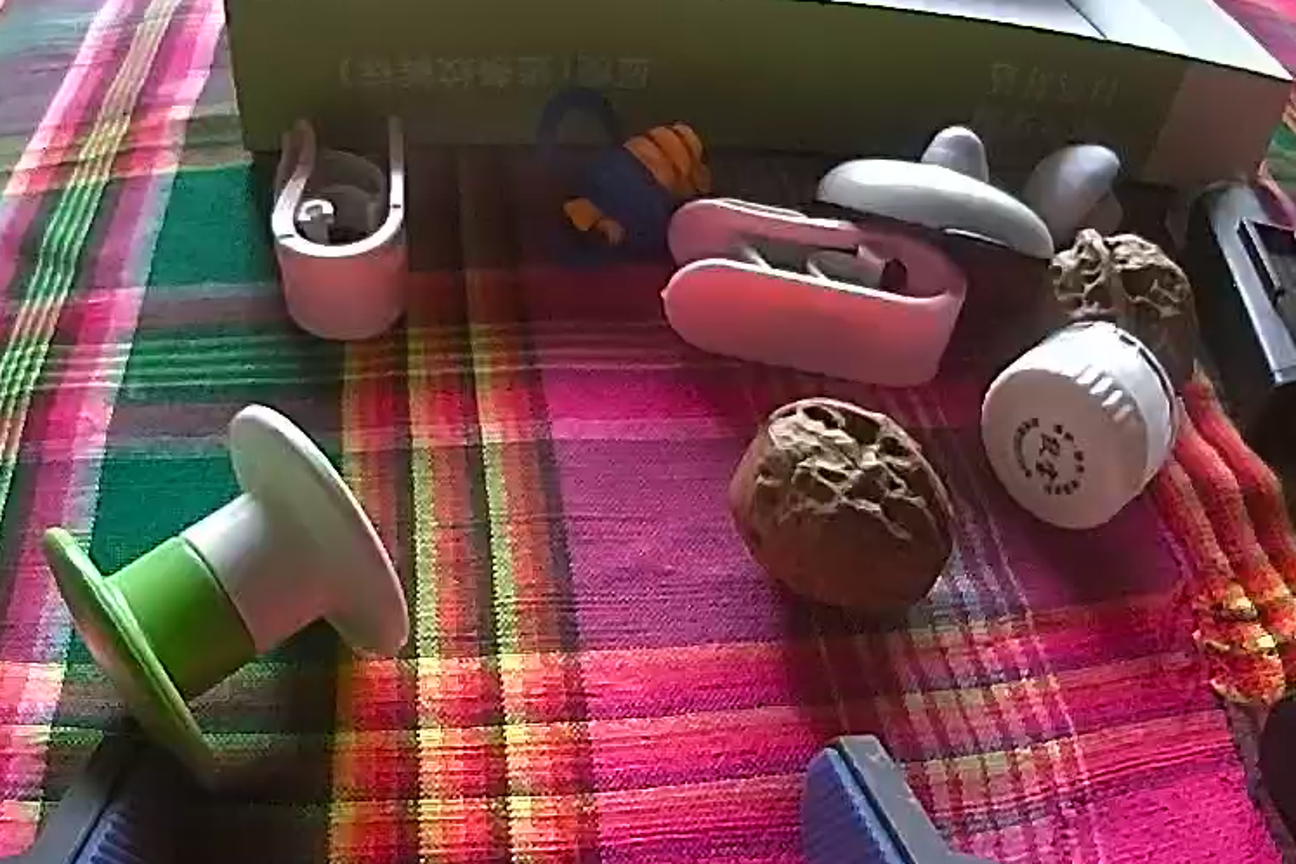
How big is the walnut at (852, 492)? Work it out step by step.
Real span: about 2.5 cm
Edges: (801, 596), (889, 419)
Span in pixels = sqrt((889 - 801)^2 + (596 - 419)^2) = 198 px
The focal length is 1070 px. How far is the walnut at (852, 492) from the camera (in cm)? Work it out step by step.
Depth = focal length * real span / span in pixels = 1070 * 2.5 / 198 = 13.5 cm
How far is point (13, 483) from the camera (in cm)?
15.3
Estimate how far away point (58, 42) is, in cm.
25.1
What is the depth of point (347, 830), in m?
0.12
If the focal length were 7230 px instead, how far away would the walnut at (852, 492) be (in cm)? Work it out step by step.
Depth = focal length * real span / span in pixels = 7230 * 2.5 / 198 = 91.3 cm
